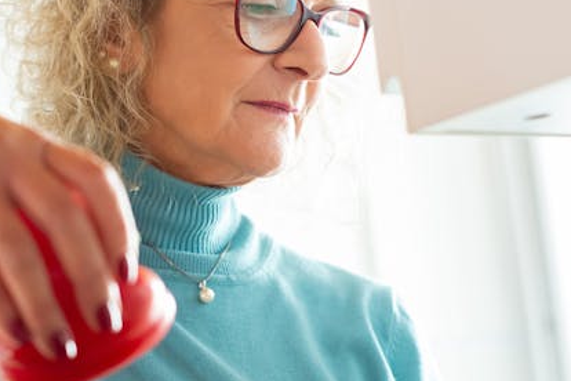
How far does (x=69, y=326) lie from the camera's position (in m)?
0.38

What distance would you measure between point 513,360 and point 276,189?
892 millimetres

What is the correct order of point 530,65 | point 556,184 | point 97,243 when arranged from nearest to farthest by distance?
point 97,243, point 530,65, point 556,184

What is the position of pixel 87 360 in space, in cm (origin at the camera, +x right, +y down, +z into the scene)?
(-7, 6, 40)

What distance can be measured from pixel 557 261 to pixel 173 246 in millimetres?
1176

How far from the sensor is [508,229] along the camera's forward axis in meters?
2.16

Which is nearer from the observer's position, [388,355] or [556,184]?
[388,355]

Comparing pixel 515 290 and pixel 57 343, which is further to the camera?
pixel 515 290

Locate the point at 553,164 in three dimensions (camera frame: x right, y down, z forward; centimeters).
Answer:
(48, -5, 205)

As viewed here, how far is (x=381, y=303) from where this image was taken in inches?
42.9

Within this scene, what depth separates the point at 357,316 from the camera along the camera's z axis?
1065 mm

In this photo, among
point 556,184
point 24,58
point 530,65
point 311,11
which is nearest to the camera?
point 530,65

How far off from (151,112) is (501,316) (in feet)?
4.10

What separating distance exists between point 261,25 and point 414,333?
13.1 inches

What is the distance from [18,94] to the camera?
4.07ft

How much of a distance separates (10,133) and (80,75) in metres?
0.72

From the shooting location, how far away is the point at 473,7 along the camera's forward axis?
0.57 meters

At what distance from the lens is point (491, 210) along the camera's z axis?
85.7 inches

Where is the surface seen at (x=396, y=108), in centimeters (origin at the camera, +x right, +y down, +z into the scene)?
(23, -17, 232)

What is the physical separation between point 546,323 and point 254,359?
1.20 metres

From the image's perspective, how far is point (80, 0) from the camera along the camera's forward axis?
1.10 metres

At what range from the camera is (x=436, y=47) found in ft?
1.93

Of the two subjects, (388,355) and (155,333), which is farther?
(388,355)
